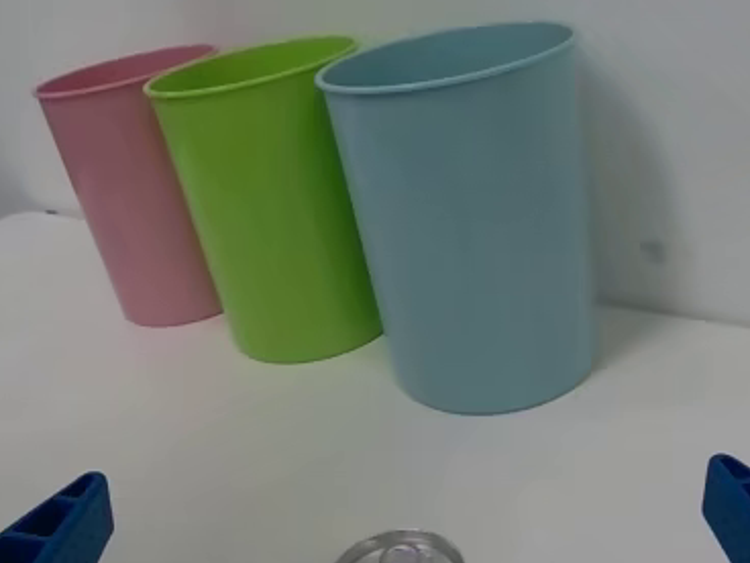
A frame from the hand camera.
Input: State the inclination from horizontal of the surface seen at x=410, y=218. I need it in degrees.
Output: 85
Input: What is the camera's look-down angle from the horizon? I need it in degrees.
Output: 25
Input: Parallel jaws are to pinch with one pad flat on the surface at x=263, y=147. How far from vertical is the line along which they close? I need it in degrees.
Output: 88
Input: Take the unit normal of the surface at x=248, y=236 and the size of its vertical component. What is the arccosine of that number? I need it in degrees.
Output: 89
